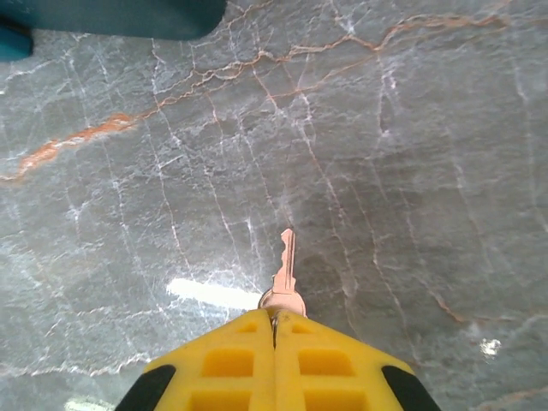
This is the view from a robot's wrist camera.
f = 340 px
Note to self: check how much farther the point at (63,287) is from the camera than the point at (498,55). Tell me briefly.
Around 1.7 inches deeper.
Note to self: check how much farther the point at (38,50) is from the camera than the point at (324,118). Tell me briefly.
Around 0.9 inches deeper.
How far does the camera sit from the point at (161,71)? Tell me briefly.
About 4.3 inches from the camera.
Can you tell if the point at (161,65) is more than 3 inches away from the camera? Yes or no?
Yes
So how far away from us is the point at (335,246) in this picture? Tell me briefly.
Looks like 3.9 inches.
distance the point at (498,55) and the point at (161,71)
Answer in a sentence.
It comes to 3.8 inches.
